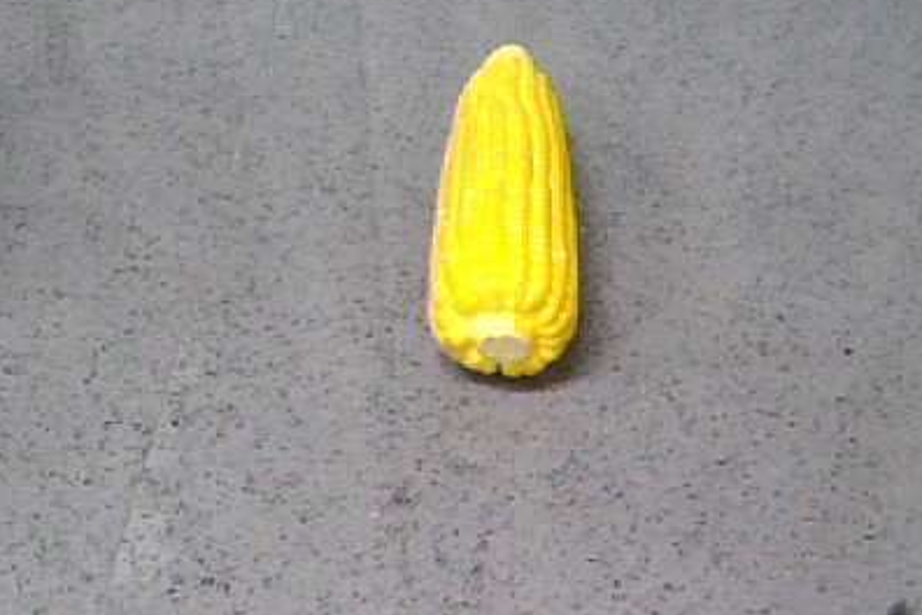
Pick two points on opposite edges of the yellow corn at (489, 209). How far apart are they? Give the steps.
Physical span: about 4.8 cm
Edge pixels: (438, 207), (575, 213)
Apparent span = sqrt((575 - 438)^2 + (213 - 207)^2) = 137 px
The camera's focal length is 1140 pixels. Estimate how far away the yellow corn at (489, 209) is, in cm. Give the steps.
Depth = focal length * physical span / apparent span = 1140 * 4.8 / 137 = 39.9 cm
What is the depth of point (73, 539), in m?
0.352
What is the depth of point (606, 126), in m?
0.503
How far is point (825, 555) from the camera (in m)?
0.350
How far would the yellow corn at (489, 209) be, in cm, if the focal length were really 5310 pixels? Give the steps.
Depth = focal length * physical span / apparent span = 5310 * 4.8 / 137 = 186.0 cm
